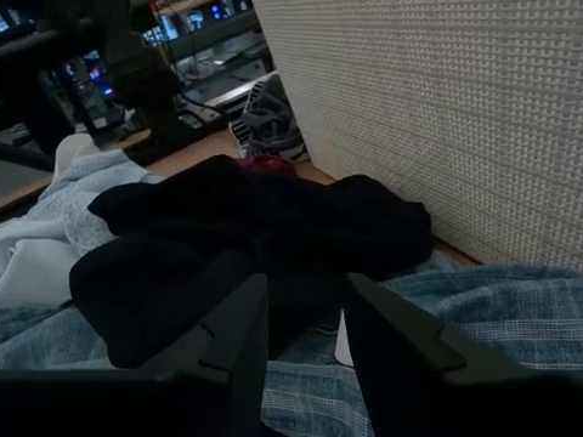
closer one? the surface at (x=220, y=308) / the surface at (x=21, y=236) the surface at (x=220, y=308)
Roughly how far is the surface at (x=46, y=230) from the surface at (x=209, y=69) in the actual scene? 102.8 inches
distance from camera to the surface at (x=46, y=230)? 10.2 inches
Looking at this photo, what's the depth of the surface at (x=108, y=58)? 21.4 inches
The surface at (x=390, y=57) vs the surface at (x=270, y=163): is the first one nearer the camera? yes
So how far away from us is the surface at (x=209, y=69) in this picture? 103.7 inches
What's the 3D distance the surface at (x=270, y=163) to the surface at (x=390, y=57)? 7.9 inches
